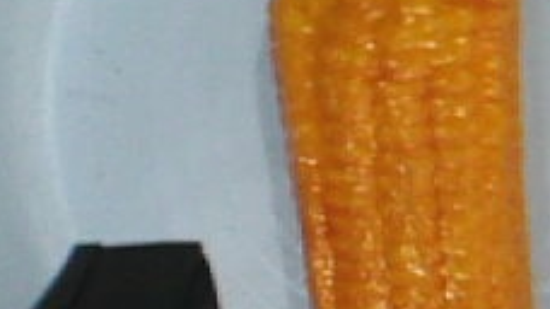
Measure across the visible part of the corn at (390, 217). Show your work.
Actual span: about 4.0 cm
Opposite edges: (303, 222), (525, 211)
Apparent span = sqrt((525 - 303)^2 + (222 - 211)^2) = 222 px
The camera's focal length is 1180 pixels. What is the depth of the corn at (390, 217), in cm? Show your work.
Distance = focal length * actual span / apparent span = 1180 * 4.0 / 222 = 21.3 cm
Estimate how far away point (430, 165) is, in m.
0.203
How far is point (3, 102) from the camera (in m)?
0.245
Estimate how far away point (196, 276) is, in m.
0.105
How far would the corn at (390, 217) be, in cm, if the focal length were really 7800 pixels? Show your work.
Distance = focal length * actual span / apparent span = 7800 * 4.0 / 222 = 140.5 cm
